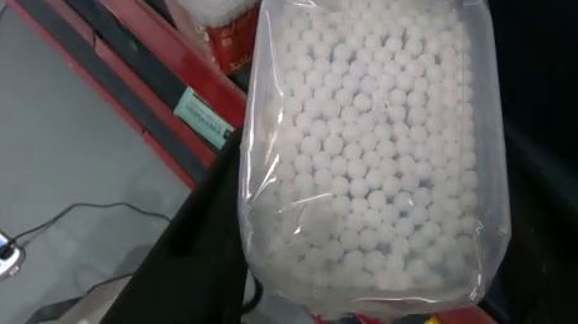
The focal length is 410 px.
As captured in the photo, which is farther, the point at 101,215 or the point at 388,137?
the point at 101,215

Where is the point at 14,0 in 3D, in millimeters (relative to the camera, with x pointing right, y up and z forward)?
(-898, 535, 1456)

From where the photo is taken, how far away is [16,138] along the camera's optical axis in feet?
4.62

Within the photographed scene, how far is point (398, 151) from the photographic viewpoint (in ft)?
0.28

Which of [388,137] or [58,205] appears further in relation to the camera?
[58,205]

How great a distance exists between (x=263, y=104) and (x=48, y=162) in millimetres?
1488

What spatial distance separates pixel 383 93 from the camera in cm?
8.7

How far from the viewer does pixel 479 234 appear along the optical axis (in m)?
0.08

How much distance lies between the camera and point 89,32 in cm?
91.3

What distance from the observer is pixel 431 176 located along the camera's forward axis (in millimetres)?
84

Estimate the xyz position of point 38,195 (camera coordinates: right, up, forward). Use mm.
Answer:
(-752, -99, 1348)

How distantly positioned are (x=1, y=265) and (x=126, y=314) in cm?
143.4

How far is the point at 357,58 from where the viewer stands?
90 millimetres

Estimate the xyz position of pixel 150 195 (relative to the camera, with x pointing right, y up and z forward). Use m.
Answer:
(-0.425, -0.102, 1.344)

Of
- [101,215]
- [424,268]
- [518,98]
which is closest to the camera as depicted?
[424,268]

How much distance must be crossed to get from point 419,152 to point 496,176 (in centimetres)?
1.7

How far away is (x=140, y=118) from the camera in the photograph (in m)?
1.22

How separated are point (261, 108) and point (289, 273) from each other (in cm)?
3.5

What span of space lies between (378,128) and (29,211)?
1480 millimetres

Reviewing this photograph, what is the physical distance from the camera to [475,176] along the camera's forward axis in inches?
3.27

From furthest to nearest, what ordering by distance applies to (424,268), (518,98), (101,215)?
(101,215) > (518,98) > (424,268)

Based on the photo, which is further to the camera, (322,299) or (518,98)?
(518,98)

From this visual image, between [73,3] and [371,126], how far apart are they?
3.365 ft
